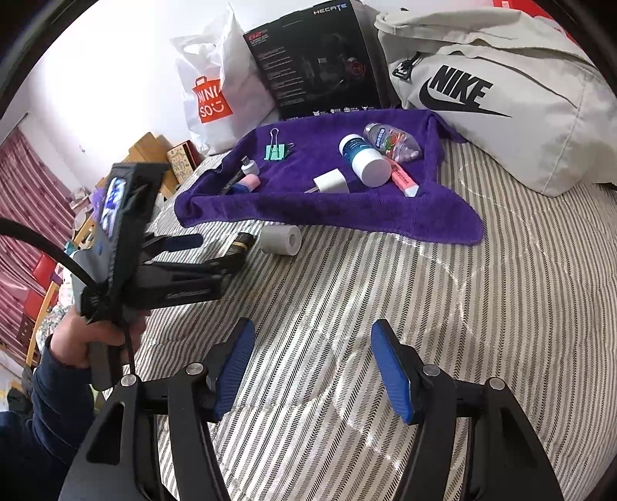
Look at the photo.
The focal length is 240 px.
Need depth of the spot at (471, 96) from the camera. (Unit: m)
0.170 m.
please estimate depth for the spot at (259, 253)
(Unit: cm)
24.8 cm.
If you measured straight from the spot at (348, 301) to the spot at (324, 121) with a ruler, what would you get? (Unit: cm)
29.9 cm.
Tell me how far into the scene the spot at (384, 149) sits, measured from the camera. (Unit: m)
0.251 m.
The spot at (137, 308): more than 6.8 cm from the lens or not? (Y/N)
Y.
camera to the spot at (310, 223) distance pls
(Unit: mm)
243 mm.
